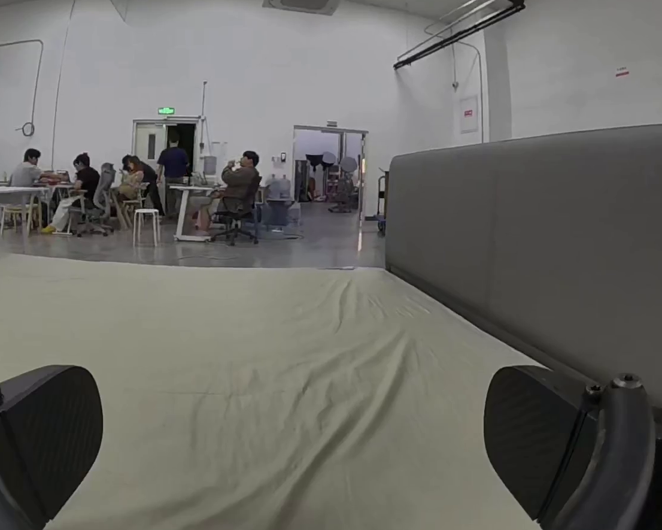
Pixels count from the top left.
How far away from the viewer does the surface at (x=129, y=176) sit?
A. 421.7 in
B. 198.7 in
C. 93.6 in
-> B
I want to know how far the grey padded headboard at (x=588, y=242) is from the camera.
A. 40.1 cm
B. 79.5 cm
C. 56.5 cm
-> C
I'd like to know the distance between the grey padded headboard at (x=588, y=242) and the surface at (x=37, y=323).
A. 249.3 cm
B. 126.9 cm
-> B
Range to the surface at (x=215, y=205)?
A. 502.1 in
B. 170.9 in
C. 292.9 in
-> B
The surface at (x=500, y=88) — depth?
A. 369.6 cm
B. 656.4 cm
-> B
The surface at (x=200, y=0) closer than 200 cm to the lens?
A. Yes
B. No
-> B
